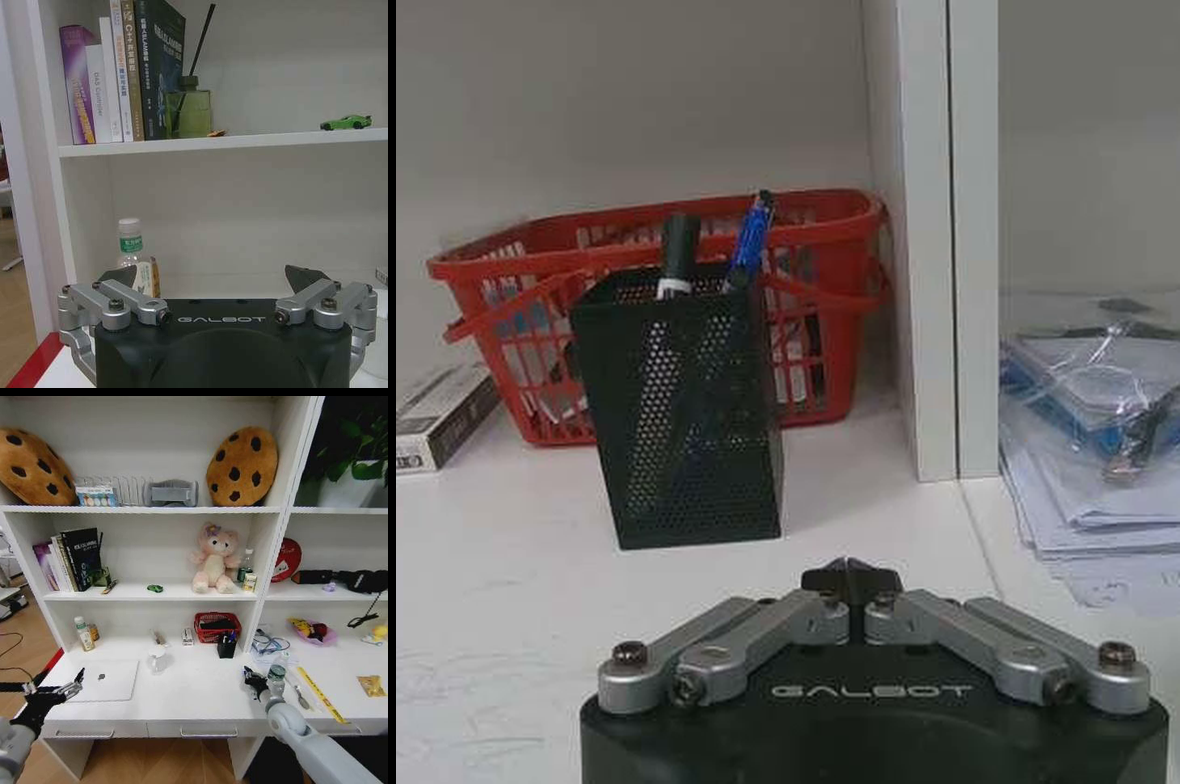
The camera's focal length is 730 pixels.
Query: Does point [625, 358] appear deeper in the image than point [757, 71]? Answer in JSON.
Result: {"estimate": false}
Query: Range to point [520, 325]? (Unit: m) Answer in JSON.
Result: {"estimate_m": 0.390}
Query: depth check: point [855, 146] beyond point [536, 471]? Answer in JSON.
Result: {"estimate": true}
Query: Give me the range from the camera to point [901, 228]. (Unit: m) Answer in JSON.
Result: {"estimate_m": 0.332}
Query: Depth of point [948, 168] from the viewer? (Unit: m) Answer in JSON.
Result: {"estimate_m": 0.295}
